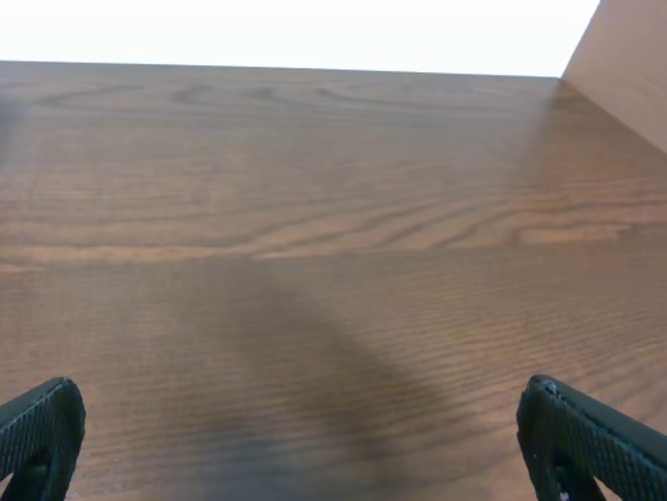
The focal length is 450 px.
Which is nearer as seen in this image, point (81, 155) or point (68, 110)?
point (81, 155)

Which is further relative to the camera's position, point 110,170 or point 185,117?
point 185,117

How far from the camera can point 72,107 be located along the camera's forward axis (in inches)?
17.01

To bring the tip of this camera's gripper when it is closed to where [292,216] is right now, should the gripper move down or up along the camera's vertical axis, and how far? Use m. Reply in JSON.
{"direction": "up", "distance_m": 0.062}

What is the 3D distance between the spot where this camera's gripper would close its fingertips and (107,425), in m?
0.173

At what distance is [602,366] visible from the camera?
0.999 ft

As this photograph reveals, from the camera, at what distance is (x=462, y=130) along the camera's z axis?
52.2 cm

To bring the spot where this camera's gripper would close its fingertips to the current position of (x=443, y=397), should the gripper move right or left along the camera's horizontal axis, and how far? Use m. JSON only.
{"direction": "right", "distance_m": 0.072}

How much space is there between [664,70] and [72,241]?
2.156ft

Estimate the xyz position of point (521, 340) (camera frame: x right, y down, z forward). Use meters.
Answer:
(0.124, 0.059, 0.308)

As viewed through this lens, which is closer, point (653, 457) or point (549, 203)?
point (653, 457)

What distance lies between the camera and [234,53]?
557 millimetres

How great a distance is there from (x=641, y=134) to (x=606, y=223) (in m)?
0.237

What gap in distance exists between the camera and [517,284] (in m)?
0.348

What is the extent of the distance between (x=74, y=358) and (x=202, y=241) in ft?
0.388

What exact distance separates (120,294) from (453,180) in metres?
0.314

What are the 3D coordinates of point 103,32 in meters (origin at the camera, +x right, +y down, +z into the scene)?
(-0.269, -0.255, 0.503)

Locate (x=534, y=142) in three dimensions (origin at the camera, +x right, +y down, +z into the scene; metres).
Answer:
(0.225, -0.121, 0.525)

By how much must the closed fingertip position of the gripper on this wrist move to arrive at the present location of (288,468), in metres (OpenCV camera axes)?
(-0.014, 0.073, 0.127)

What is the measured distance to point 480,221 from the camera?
1.307ft

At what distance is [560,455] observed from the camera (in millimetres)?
86

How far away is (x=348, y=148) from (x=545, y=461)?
39.4 centimetres

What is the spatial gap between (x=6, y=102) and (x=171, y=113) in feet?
0.536

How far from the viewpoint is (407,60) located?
0.625 meters

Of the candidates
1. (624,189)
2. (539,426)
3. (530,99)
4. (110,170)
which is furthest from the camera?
(530,99)

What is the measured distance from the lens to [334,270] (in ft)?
1.072

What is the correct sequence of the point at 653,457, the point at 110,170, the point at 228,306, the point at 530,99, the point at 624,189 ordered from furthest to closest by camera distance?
the point at 530,99, the point at 624,189, the point at 110,170, the point at 228,306, the point at 653,457
